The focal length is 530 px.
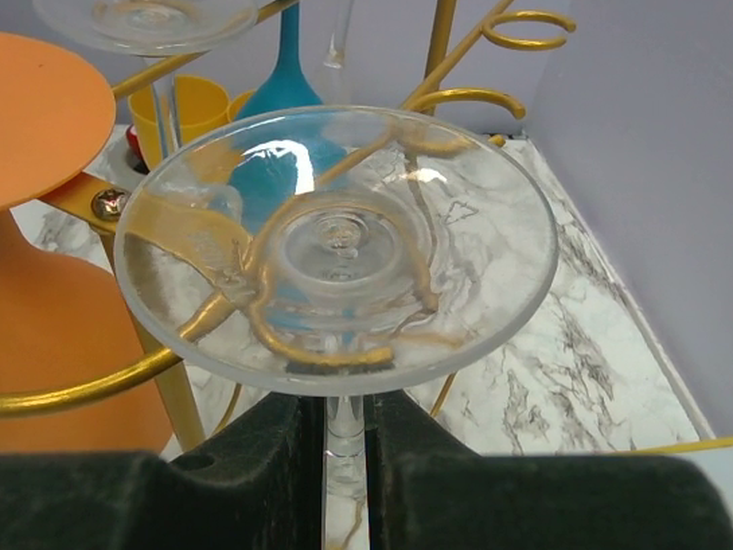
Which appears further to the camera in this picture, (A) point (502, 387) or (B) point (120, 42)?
(A) point (502, 387)

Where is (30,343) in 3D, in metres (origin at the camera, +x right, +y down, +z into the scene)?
(-0.104, 0.021, 0.161)

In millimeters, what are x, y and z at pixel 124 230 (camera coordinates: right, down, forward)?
(-44, -8, 96)

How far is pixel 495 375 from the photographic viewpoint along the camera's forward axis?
0.502 m

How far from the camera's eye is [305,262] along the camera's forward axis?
9.8 centimetres

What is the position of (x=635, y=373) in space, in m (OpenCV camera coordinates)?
(0.272, 0.099, 0.527)

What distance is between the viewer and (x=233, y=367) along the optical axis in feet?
0.255

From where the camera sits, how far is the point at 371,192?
10.9cm

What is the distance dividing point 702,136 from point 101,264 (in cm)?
60.5

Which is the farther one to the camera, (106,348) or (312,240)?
(106,348)

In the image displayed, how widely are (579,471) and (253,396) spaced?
0.447 meters

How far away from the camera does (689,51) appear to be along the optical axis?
0.519m

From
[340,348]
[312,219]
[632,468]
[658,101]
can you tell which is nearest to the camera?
[632,468]

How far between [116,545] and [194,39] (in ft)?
0.541

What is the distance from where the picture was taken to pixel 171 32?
0.168m

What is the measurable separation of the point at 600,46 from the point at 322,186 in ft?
2.233

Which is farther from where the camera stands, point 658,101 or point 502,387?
point 658,101

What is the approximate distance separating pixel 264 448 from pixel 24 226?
1.945 feet

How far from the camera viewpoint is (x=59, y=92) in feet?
0.444

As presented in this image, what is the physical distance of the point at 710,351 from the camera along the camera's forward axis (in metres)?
0.502

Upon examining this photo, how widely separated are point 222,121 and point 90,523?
1.489ft

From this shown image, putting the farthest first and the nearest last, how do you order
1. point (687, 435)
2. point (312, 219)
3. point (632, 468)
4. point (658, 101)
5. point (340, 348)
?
point (658, 101)
point (687, 435)
point (312, 219)
point (340, 348)
point (632, 468)

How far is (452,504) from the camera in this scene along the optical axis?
3.0cm
